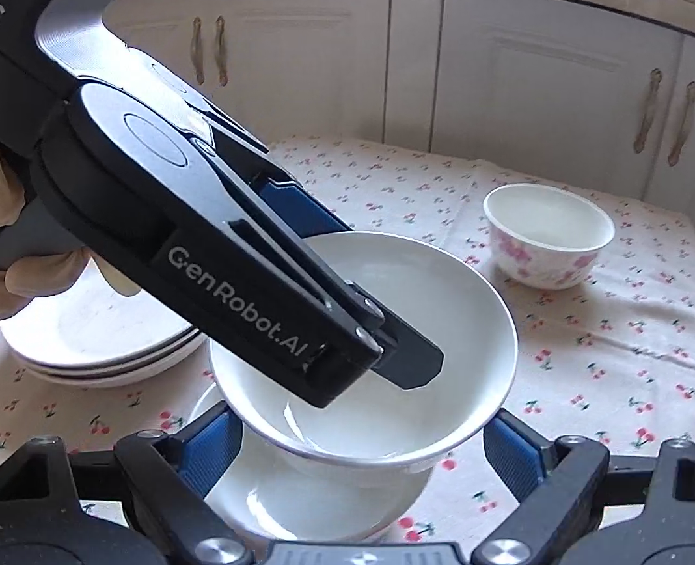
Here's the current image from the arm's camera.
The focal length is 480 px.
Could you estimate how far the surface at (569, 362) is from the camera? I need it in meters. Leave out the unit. 0.302
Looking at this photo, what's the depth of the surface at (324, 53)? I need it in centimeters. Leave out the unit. 79.2
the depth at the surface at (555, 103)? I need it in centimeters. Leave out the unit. 68.1
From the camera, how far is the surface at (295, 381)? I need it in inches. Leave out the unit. 4.0
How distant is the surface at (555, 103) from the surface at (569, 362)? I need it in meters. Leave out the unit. 0.539
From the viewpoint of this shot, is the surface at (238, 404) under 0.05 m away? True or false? false
